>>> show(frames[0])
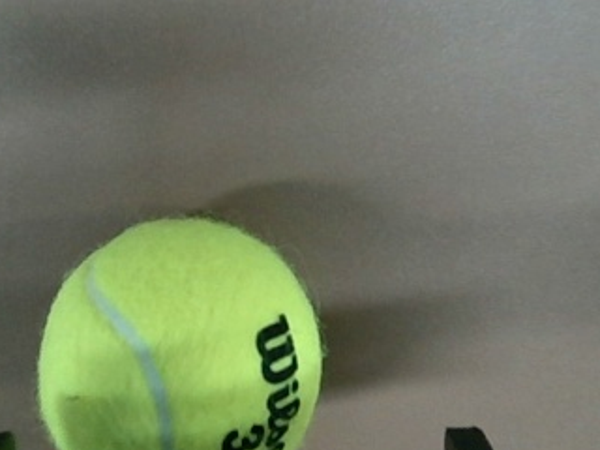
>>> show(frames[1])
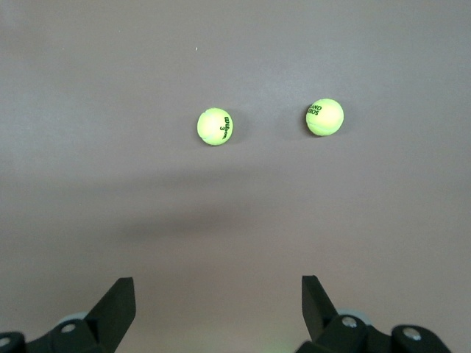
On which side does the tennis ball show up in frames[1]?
Right
